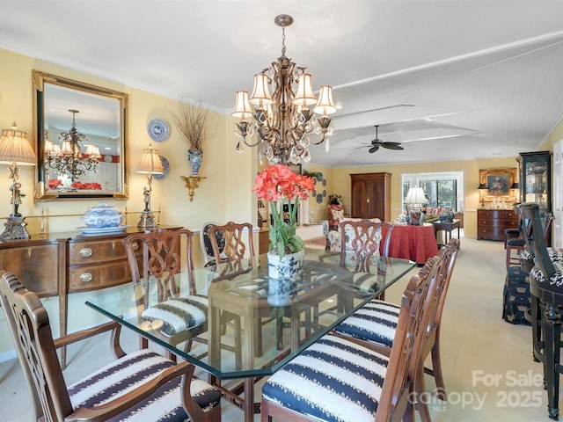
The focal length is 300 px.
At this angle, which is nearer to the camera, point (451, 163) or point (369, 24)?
point (369, 24)

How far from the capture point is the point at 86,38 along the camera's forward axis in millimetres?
2264

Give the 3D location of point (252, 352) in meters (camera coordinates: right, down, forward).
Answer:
(-0.12, 0.55, 1.18)

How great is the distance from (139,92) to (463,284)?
473 cm

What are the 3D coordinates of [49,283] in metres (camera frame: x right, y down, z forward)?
(-1.67, 0.52, 2.16)

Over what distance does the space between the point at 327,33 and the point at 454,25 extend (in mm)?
883

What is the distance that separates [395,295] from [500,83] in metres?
2.67

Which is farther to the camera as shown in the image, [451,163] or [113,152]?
[451,163]

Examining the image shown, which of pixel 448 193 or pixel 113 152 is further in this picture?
pixel 448 193

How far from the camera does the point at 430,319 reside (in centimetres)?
146

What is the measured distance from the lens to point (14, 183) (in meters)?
2.21

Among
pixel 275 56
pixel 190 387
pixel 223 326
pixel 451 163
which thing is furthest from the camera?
pixel 451 163

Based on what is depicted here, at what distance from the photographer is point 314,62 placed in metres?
2.71

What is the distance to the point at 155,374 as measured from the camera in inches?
47.5

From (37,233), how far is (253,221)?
7.30ft

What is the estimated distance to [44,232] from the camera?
2.52 m

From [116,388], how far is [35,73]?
260 centimetres

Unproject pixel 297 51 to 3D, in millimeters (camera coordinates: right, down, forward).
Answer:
(135, -1328, 2496)

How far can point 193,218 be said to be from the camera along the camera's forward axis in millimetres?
3652

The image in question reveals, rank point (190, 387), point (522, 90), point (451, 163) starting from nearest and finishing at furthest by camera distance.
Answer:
point (190, 387)
point (522, 90)
point (451, 163)

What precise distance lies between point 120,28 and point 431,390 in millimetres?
3233

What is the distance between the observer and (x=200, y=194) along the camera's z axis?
12.2 ft

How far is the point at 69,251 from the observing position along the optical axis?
87.5 inches
